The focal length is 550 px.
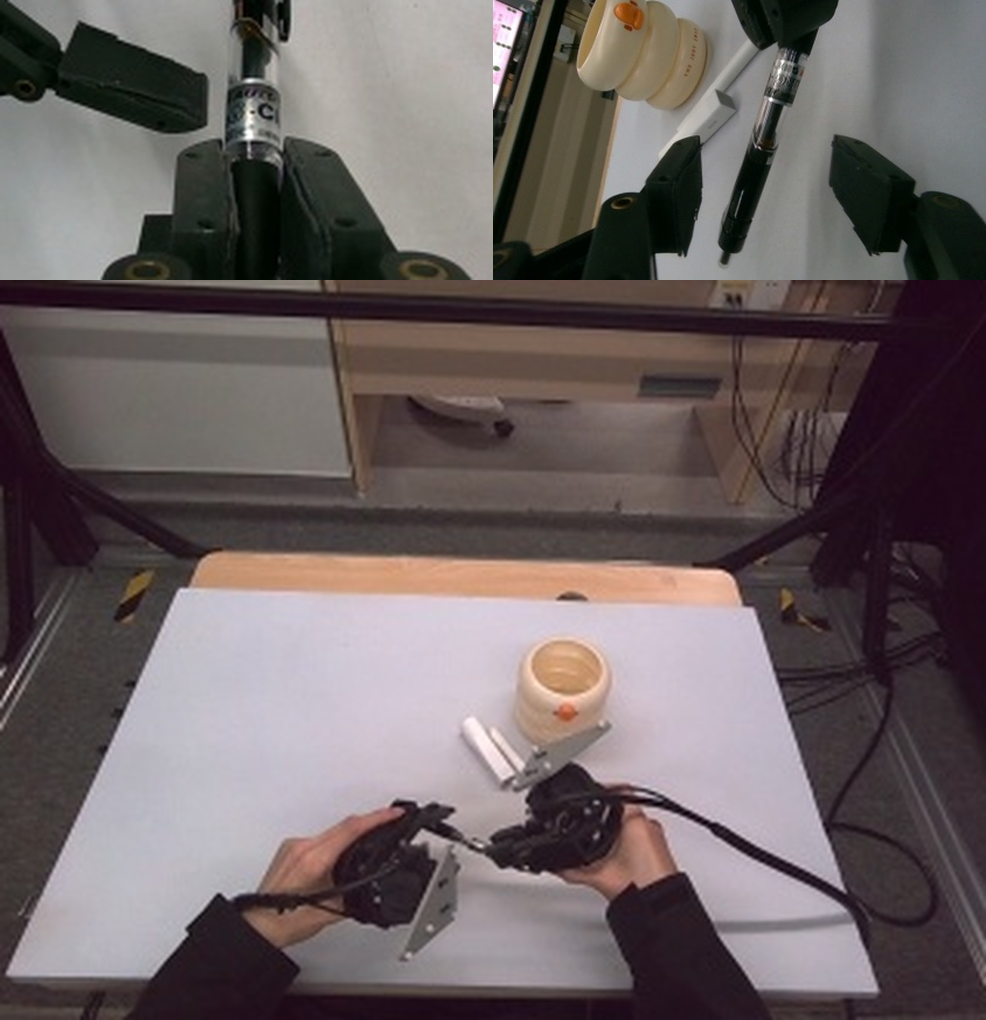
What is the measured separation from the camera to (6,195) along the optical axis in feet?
0.641

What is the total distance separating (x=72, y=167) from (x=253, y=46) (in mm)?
112

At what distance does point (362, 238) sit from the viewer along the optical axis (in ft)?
0.244

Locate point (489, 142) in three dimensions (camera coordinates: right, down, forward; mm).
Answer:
(74, 1, 173)

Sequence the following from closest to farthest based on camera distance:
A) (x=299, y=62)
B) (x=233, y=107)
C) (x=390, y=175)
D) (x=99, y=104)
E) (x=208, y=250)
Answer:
(x=208, y=250), (x=233, y=107), (x=99, y=104), (x=390, y=175), (x=299, y=62)

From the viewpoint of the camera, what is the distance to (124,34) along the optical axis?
213 millimetres

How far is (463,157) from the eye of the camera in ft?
0.568

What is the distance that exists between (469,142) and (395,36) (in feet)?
0.144

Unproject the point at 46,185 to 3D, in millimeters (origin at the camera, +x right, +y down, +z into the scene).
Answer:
(-73, 16, 194)

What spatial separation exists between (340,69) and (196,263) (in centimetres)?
13.0

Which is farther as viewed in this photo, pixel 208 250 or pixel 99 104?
pixel 99 104

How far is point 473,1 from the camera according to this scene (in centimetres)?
19.2

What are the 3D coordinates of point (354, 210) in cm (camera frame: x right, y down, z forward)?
(1.5, 1.0, 7.9)

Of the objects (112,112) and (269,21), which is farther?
(112,112)

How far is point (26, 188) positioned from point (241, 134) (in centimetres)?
12.8

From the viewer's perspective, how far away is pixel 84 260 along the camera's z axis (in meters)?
0.181

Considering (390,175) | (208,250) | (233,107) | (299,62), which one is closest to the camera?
(208,250)

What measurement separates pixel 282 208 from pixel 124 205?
0.104 m

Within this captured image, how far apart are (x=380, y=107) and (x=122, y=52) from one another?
8.6cm

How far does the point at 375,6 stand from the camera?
0.198 metres

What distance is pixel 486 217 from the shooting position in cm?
16.5

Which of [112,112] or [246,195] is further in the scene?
[112,112]

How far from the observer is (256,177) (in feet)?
0.307
